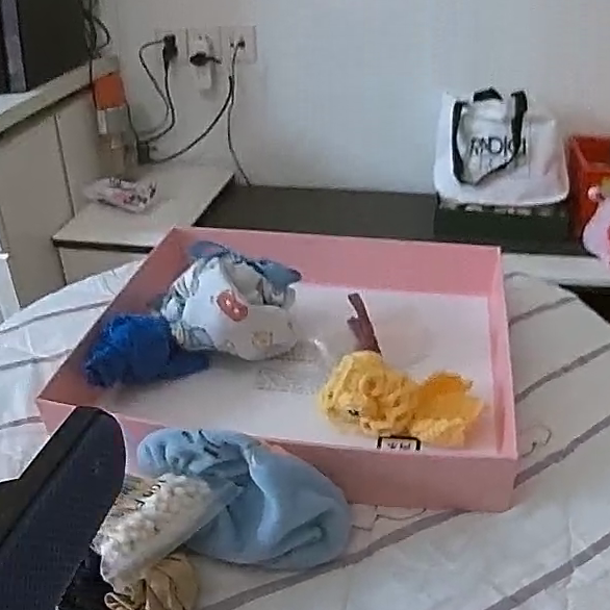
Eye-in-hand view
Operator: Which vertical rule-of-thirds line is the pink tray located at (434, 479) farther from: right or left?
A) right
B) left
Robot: B) left
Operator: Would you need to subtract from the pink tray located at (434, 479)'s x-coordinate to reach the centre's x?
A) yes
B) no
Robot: A) yes
